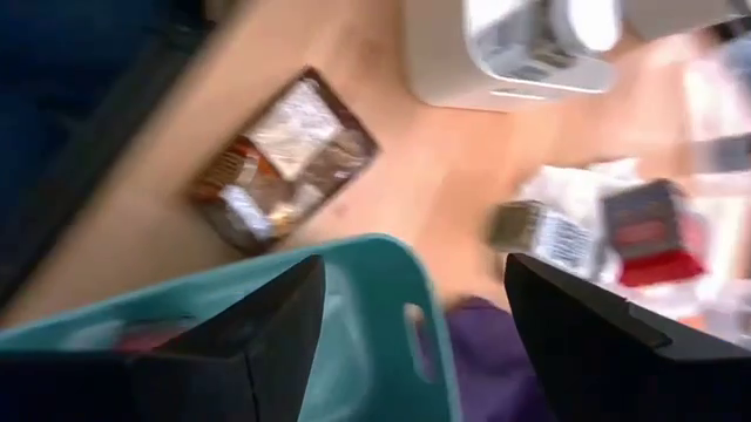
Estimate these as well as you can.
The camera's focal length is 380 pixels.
Going sideways, which direction moves the gripper toward the teal tray at pixel (351, 281): right or left? Left.
gripper right or left of the brown packet at pixel (285, 158)? Right.
After the gripper moves 0.26 meters in its pointing direction, are the fingertips beyond the point level with the brown packet at pixel (285, 158)? True or false? True.
vertically in the picture, does the teal tray at pixel (351, 281) go down or up to reach the brown packet at pixel (285, 158)? Up.
